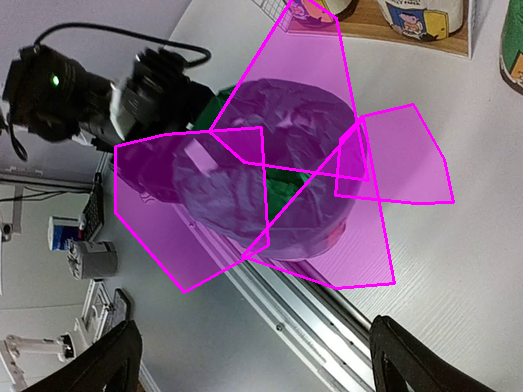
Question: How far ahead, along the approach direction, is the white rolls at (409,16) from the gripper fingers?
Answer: Roughly 243 mm

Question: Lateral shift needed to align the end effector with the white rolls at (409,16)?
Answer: Right: 177 mm

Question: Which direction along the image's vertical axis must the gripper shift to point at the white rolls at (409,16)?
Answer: Up

